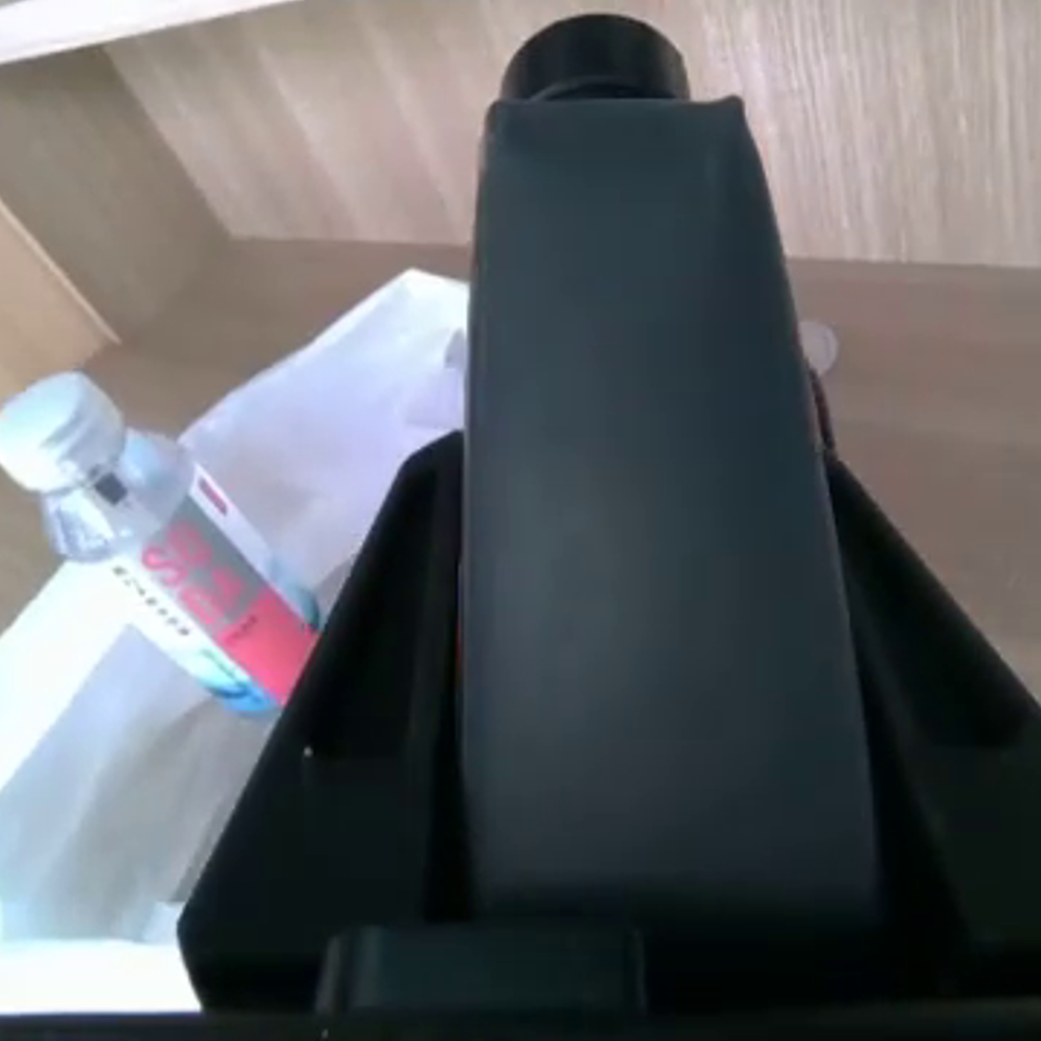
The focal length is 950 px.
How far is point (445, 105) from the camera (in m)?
0.579
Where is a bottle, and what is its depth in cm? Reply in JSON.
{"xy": [140, 514], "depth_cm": 32.2}
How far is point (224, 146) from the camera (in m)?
0.740
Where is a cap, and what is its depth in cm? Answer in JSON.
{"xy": [56, 430], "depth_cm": 30.3}
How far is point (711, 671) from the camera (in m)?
0.077
